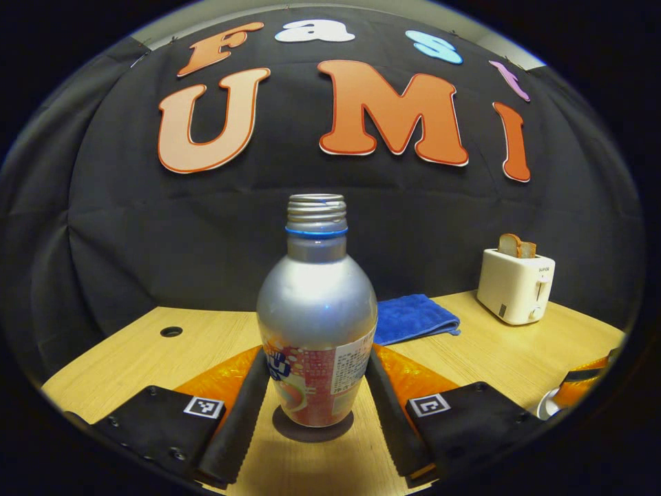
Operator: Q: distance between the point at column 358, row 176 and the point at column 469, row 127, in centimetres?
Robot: Around 33.4 centimetres
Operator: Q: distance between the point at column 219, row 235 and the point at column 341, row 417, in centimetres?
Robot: Around 38.8 centimetres
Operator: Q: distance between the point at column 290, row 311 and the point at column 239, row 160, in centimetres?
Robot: Around 37.2 centimetres
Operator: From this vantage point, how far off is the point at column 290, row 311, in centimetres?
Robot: Around 8.5 centimetres
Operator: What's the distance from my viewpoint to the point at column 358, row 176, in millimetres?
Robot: Around 378 millimetres
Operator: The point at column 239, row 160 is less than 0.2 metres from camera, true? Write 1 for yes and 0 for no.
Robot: 0
